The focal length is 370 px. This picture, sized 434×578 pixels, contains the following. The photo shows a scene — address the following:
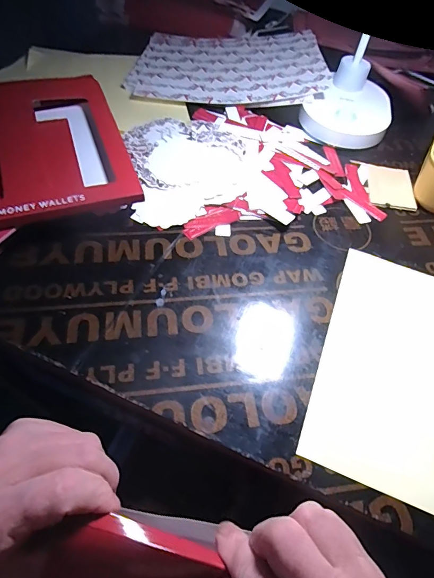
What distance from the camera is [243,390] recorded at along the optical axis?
0.942ft

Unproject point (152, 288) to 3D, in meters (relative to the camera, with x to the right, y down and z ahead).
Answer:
(-0.059, -0.001, 0.334)

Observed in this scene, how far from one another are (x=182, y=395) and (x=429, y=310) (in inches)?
9.80

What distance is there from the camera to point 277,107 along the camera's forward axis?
50.0cm

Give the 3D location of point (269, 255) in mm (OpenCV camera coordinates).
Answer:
(53, -33, 367)

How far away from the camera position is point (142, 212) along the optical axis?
1.270 feet

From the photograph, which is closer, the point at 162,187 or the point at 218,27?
the point at 162,187

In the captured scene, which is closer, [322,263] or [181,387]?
[181,387]

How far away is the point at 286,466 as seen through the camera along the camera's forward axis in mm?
259

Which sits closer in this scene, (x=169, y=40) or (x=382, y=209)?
(x=382, y=209)

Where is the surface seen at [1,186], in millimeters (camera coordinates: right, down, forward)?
(-191, -90, 326)

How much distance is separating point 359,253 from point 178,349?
8.37 inches

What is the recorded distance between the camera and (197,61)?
568mm

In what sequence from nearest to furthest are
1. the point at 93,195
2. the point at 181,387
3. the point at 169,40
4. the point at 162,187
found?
the point at 181,387
the point at 93,195
the point at 162,187
the point at 169,40

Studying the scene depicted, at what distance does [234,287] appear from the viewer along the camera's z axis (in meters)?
0.343

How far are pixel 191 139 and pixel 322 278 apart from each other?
0.230 m

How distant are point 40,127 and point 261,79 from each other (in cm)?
31.4

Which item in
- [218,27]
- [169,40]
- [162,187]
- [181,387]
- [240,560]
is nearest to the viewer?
[240,560]

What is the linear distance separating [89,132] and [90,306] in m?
0.211

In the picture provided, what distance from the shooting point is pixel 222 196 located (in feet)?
1.315

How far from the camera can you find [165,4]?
64.9 centimetres

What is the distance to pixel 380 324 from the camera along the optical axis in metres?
0.338

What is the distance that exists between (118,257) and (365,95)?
419 mm
